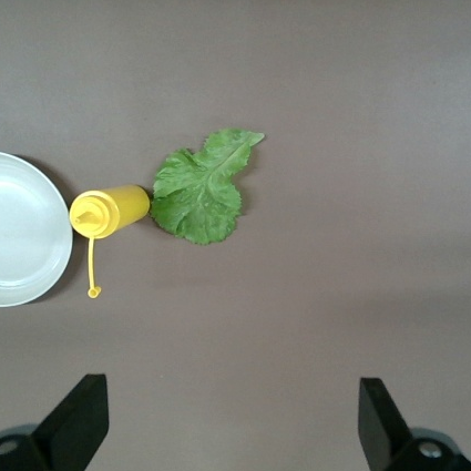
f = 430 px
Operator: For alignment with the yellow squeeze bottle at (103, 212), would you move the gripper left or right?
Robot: left
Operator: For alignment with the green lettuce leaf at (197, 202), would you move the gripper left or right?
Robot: left
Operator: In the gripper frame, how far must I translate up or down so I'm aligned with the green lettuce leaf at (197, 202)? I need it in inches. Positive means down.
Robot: -2.1
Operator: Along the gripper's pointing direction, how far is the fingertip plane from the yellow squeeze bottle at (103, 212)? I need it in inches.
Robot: 9.8
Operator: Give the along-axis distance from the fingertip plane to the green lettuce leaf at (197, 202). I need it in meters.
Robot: 0.383
